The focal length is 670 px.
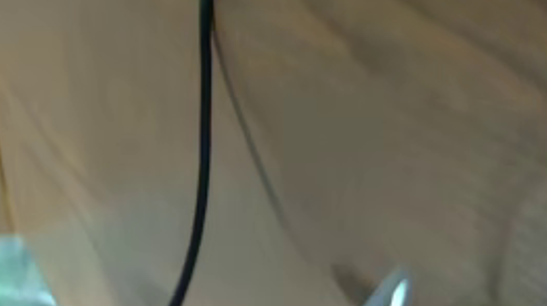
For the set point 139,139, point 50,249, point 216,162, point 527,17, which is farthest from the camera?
point 50,249

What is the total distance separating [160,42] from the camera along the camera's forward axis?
31.7 cm

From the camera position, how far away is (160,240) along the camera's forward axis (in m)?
0.384

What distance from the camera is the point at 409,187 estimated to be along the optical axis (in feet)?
0.627

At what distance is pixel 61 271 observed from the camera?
68.1cm

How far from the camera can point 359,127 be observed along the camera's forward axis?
0.672 feet

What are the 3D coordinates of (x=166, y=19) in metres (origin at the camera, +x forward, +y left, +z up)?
(0.307, 0.049, 0.060)

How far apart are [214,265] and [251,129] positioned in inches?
3.65

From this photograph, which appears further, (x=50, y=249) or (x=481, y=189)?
(x=50, y=249)

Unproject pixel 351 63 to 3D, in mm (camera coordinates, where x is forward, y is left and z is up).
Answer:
(201, -23, 26)

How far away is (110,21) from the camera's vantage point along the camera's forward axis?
370mm

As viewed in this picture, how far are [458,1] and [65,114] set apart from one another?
1.303 feet

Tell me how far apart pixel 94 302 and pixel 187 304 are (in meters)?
0.242

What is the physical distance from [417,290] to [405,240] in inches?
0.60

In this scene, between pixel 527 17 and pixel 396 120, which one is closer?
pixel 527 17

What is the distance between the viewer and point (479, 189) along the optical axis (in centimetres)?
16.9

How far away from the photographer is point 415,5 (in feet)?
0.572

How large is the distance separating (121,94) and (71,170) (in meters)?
0.168

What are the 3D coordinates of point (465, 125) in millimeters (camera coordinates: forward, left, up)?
(169, -47, 7)

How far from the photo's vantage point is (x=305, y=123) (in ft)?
0.751

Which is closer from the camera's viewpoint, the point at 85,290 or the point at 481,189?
the point at 481,189

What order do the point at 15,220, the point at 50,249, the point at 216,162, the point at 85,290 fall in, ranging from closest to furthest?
the point at 216,162, the point at 85,290, the point at 50,249, the point at 15,220

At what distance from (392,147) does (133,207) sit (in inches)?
9.90
